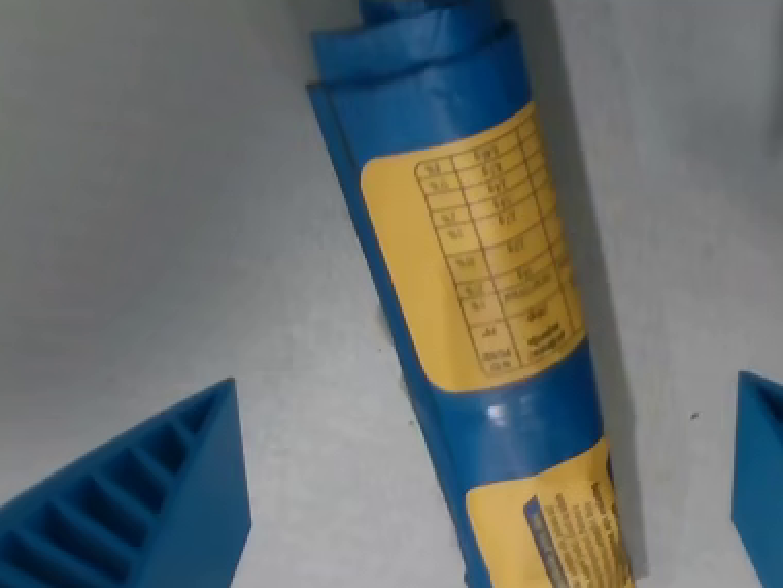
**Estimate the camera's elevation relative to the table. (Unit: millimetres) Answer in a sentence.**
The camera is at 244 millimetres.

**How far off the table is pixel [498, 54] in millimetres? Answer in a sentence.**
Its height is 25 millimetres.

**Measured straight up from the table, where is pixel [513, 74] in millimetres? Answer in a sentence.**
Its height is 23 millimetres.

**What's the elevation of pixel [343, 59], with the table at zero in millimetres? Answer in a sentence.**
It's 20 millimetres up.

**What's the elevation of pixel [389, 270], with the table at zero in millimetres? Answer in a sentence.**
It's 21 millimetres up.

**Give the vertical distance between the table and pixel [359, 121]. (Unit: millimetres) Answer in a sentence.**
It's 22 millimetres up.

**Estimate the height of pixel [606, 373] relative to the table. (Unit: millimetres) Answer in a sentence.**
Its height is 0 millimetres.

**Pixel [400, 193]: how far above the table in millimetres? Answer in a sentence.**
It's 24 millimetres up.

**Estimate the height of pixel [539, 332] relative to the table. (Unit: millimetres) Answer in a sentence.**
It's 26 millimetres up.

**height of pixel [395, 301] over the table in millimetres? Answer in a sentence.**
Its height is 20 millimetres.

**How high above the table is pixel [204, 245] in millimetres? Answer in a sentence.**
Its height is 0 millimetres.

